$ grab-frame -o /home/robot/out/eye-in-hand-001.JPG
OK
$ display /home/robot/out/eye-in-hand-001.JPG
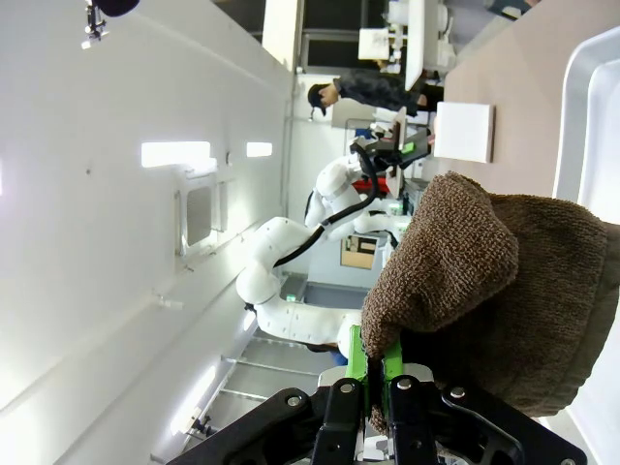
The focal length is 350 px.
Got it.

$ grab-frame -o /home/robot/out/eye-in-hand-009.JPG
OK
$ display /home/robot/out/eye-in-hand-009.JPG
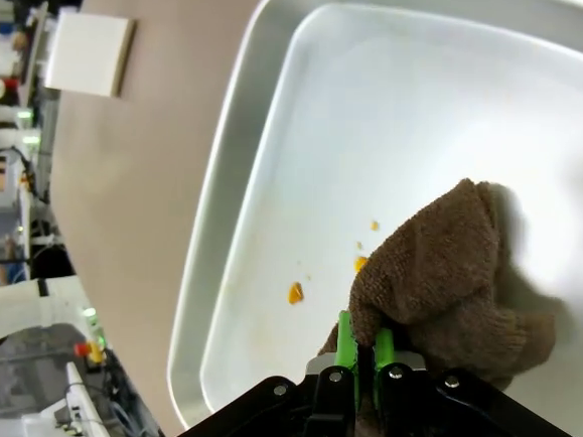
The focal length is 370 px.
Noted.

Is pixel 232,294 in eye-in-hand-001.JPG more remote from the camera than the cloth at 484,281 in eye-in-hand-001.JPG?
Yes.
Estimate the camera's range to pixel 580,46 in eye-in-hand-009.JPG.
Approx. 0.10 metres.
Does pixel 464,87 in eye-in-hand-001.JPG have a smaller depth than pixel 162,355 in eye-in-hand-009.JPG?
No.
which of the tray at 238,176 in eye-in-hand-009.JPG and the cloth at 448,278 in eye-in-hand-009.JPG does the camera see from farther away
The tray.
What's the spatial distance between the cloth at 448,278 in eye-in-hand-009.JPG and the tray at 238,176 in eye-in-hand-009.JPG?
Approx. 0.16 metres.
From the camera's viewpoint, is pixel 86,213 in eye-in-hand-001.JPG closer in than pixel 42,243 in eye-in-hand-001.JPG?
No.
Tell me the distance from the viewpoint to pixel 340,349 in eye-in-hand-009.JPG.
Approx. 0.11 metres.
